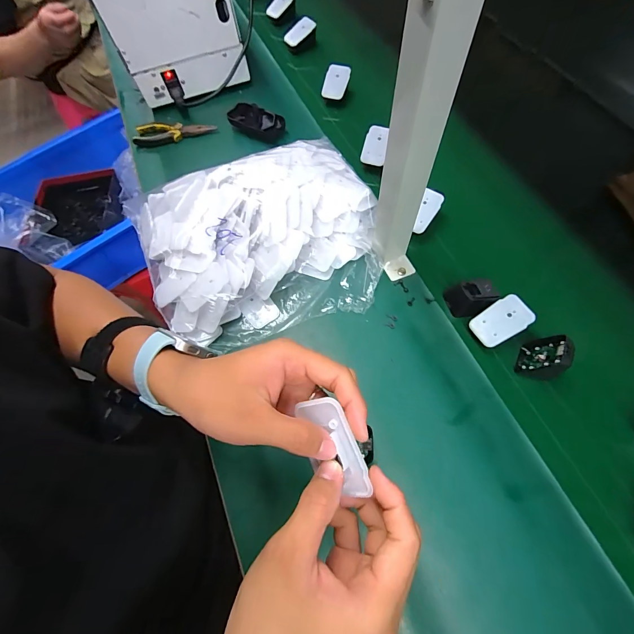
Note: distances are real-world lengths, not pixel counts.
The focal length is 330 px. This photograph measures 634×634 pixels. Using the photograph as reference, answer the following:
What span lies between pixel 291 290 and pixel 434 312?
202 mm

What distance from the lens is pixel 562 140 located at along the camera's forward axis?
68.4 cm

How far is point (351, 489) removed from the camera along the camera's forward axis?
22.4 cm

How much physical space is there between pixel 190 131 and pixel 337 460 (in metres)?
0.669

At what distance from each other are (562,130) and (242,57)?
654 millimetres

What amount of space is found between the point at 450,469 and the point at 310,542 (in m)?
0.255

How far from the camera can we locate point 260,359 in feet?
0.750

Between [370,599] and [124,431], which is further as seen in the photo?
[124,431]

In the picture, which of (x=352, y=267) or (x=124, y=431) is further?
(x=352, y=267)

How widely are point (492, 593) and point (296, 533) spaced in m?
0.265

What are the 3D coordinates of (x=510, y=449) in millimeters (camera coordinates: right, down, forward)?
(221, 151, 381)

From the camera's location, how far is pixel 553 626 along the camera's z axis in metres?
0.314

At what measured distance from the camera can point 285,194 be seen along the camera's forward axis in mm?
472

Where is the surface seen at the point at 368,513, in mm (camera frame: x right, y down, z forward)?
(36, 137, 233)

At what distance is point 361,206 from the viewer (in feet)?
1.583

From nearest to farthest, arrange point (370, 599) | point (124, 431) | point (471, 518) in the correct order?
point (370, 599) → point (124, 431) → point (471, 518)

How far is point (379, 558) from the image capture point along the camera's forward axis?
0.185m

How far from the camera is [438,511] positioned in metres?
0.364

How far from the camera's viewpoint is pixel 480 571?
1.085 ft

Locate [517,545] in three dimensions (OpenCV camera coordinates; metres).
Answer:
(0.206, 0.235, 0.343)

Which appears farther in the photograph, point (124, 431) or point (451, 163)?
point (451, 163)

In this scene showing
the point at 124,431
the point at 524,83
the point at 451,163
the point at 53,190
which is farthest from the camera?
the point at 53,190
